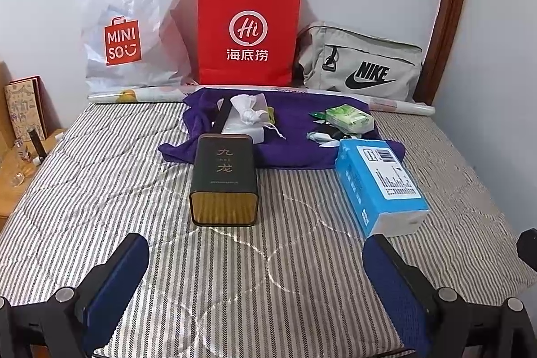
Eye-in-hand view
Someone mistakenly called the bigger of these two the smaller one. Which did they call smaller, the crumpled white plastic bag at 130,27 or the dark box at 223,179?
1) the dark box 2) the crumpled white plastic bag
2)
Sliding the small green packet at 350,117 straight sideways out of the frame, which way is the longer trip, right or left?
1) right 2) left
2)
